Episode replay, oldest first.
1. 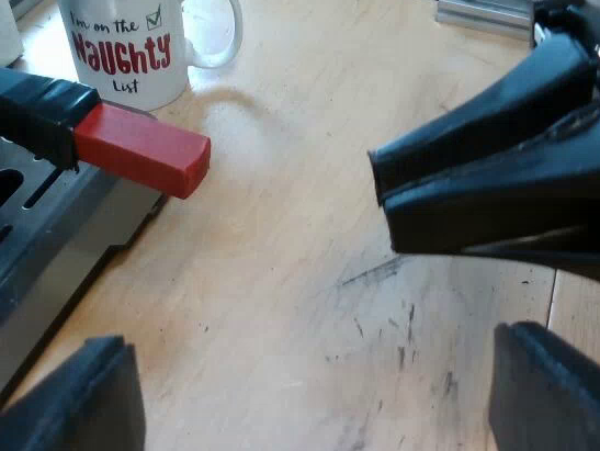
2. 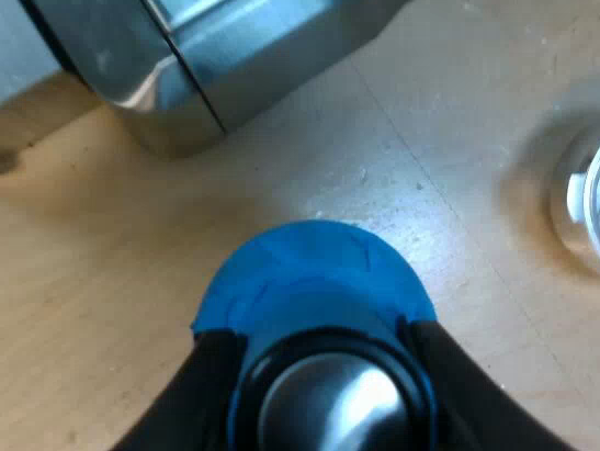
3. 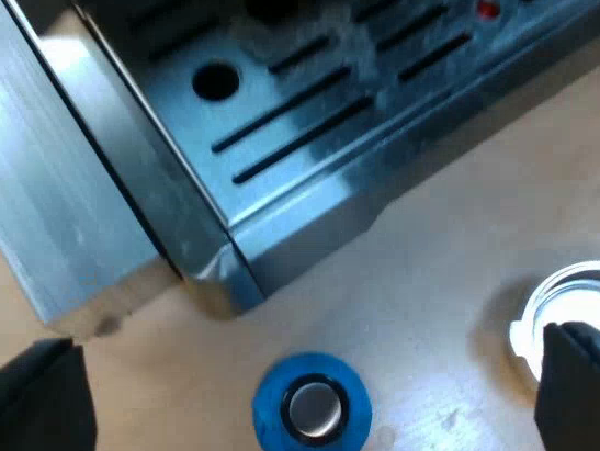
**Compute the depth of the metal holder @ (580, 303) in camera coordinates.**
284 millimetres

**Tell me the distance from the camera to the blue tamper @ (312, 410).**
278 millimetres

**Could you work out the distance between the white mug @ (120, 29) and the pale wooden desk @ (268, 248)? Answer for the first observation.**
174 millimetres

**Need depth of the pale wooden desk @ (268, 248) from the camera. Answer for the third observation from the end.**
407 millimetres

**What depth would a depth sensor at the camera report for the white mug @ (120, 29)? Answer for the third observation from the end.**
436 millimetres

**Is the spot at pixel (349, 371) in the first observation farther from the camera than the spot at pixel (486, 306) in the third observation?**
yes

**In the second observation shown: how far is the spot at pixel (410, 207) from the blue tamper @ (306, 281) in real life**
111 millimetres

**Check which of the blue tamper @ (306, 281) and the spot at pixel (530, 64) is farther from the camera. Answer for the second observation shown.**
the spot at pixel (530, 64)

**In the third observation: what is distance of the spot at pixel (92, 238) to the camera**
259 millimetres

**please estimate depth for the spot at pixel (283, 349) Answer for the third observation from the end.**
360 millimetres

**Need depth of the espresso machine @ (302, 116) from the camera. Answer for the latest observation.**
265 millimetres

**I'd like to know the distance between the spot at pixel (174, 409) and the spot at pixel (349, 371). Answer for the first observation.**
92 millimetres

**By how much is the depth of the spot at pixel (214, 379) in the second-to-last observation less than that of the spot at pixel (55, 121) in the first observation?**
152 millimetres

